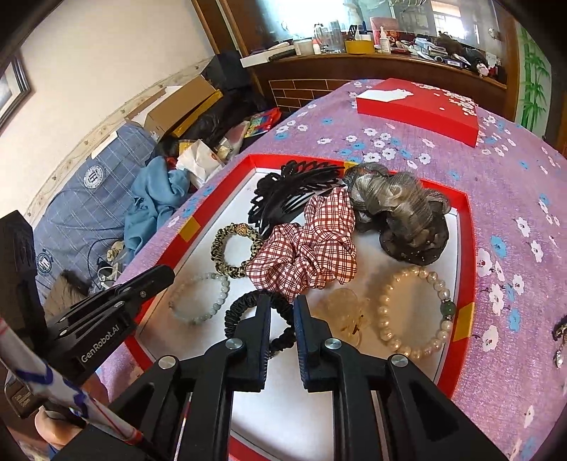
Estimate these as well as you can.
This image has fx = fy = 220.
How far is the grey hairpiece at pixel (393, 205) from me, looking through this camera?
Approximately 11.8 cm.

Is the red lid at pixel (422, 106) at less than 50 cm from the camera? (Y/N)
Y.

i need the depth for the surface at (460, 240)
Approximately 14.7 cm.

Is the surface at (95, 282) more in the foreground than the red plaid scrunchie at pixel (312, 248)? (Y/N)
N.

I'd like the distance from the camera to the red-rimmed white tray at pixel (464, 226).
Approximately 14.4 cm.

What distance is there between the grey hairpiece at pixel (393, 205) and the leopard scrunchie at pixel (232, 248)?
Approximately 15.1 cm.

